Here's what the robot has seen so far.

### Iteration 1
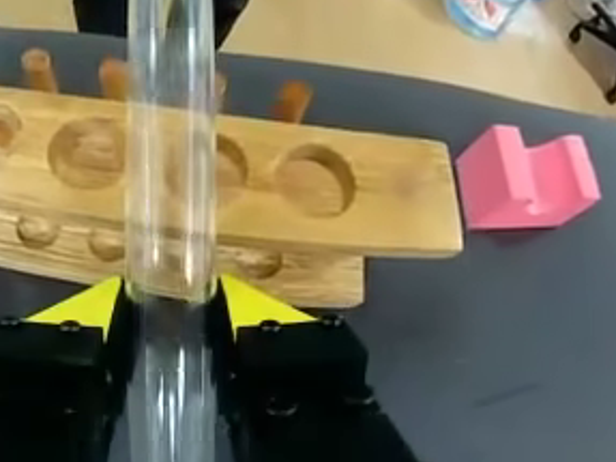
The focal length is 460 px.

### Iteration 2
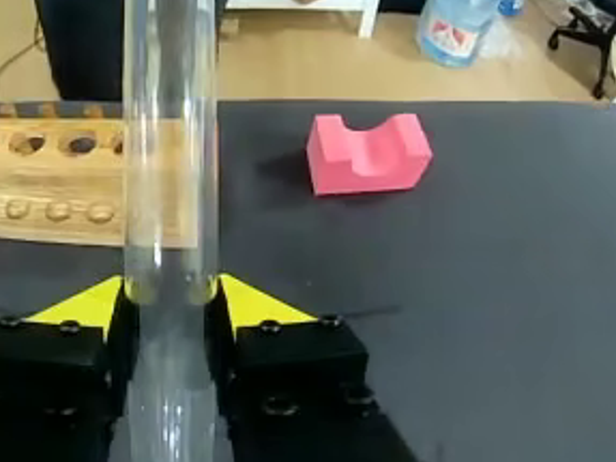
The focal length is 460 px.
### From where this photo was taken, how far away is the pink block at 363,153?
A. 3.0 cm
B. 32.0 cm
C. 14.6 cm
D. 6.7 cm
B.

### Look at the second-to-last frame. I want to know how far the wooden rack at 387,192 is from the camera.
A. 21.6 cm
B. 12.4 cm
B.

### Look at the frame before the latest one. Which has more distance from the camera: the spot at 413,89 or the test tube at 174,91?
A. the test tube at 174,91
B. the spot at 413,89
B.

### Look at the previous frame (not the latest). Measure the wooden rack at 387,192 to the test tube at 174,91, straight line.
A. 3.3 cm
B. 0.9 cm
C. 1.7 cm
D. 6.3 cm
D.

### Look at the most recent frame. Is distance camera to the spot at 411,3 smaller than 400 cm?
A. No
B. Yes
B.

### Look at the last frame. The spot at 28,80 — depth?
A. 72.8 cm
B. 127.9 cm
B.

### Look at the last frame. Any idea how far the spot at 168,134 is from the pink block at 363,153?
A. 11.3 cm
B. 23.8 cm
B.

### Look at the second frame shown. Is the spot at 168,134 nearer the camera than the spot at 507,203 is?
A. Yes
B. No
A.

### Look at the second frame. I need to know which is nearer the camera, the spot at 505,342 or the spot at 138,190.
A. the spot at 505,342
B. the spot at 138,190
B.

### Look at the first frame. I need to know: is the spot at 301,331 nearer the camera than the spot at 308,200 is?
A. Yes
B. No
A.

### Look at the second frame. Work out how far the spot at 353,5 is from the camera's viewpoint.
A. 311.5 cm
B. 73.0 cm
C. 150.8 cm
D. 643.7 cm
C.

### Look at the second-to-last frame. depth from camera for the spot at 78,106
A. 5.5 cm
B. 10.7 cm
B.

